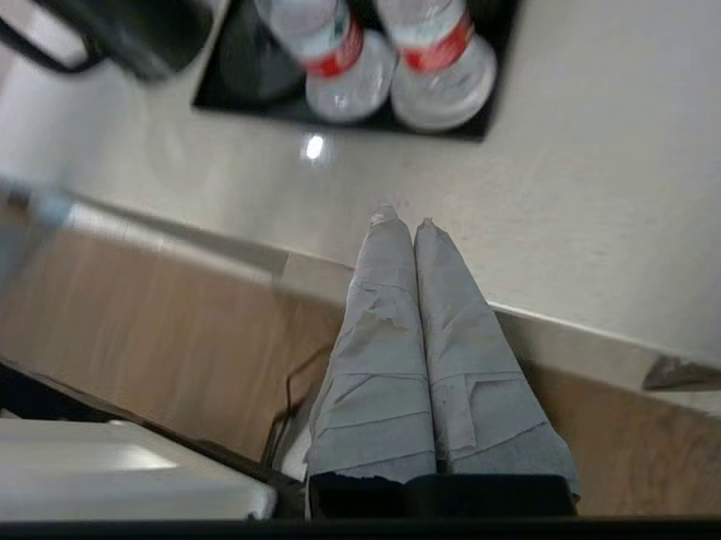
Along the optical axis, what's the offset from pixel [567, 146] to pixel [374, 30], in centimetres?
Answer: Pixel [374, 30] sits 8.4 centimeters further back.
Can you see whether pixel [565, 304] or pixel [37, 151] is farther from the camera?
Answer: Probably pixel [37, 151].
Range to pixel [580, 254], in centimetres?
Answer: 38.6 centimeters or so.
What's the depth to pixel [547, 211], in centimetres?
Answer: About 40.3 centimeters.
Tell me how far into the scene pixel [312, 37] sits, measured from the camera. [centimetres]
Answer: About 39.7 centimeters.
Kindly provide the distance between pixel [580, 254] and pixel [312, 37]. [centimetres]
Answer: That's roughly 28.2 centimeters.
